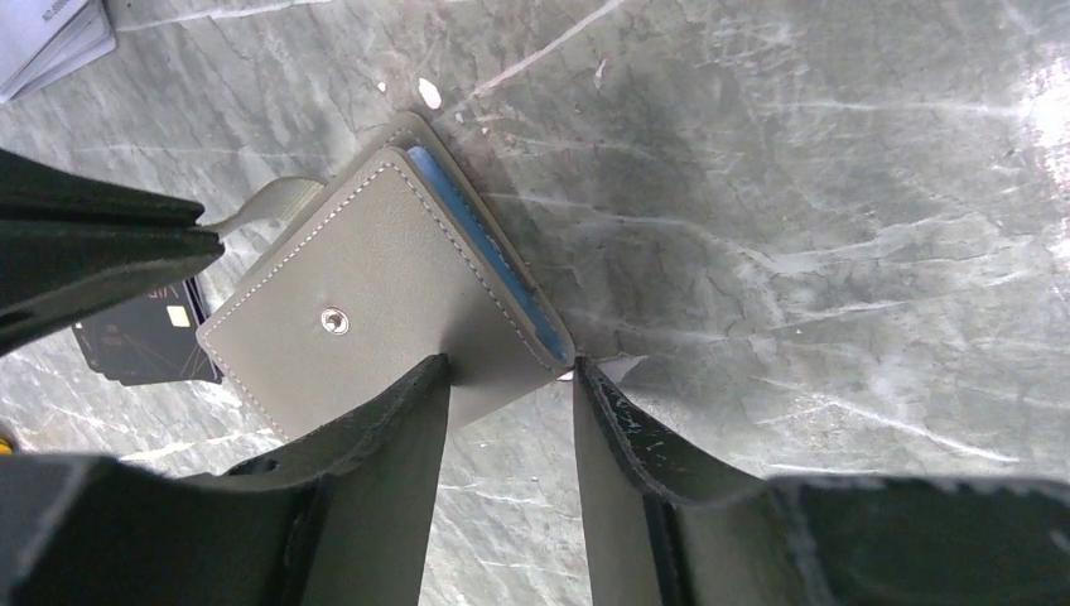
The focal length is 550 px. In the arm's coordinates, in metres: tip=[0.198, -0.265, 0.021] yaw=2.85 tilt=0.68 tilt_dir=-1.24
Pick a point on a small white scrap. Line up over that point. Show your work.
Small white scrap: pixel (429, 91)
Going straight down, the gripper lands at: (511, 370)
Offset right in the image ~ -0.029 m
Offset up in the image ~ 0.071 m
Image right, in the arm's axes = (cos(yaw), sin(yaw)) = (cos(2.85), sin(2.85)) = (-0.958, 0.287)
Image up, in the arm's axes = (-sin(yaw), cos(yaw)) = (-0.287, -0.958)
Move = offset right * image right + offset up * image up = -0.029 * (-0.958, 0.287) + 0.071 * (-0.287, -0.958) = (0.007, -0.076) m
Target = tip + move = (0.198, -0.265) + (0.007, -0.076) = (0.205, -0.341) m
Distance to move = sqrt(0.007**2 + (-0.076)**2) = 0.076 m
Lined up to begin with (within 0.02 m)? 0.076 >= 0.02, so no
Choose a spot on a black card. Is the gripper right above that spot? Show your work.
Black card: pixel (139, 346)
Going straight down, the gripper lands at: (511, 370)
Offset right in the image ~ -0.182 m
Offset up in the image ~ -0.031 m (measured parallel to the ground, though from here the point appears above the landing spot)
Image right, in the arm's axes = (cos(yaw), sin(yaw)) = (cos(2.85), sin(2.85)) = (-0.958, 0.287)
Image up, in the arm's axes = (-sin(yaw), cos(yaw)) = (-0.287, -0.958)
Move = offset right * image right + offset up * image up = -0.182 * (-0.958, 0.287) + (-0.031) * (-0.287, -0.958) = (0.183, -0.023) m
Target = tip + move = (0.198, -0.265) + (0.183, -0.023) = (0.381, -0.288) m
Distance to move = sqrt(0.183**2 + (-0.023)**2) = 0.184 m
Lined up (within 0.02 m)? 0.184 >= 0.02, so no
